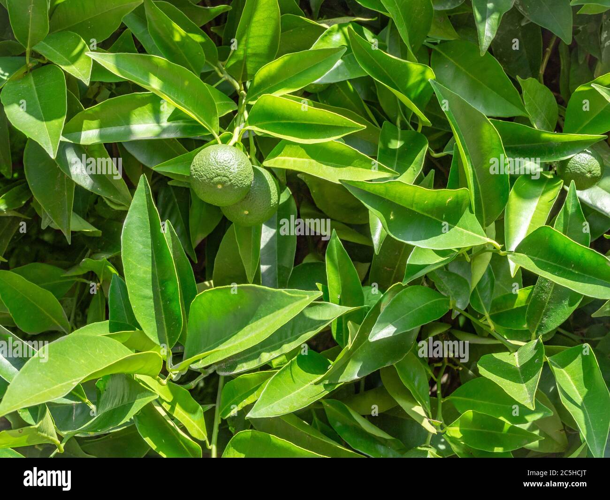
approx. length of the pair of green fruit at (234, 185): 5.6 cm
width of the pair of green fruit at (234, 185): 3.1 cm
range to the green leaf at (150, 270): 48.8 cm
the green leaf at (150, 270) estimated length: 10.0 cm
range the pair of green fruit at (234, 185) to the green leaf at (150, 270): 7.1 cm
range to the pair of green fruit at (234, 185): 47.6 cm
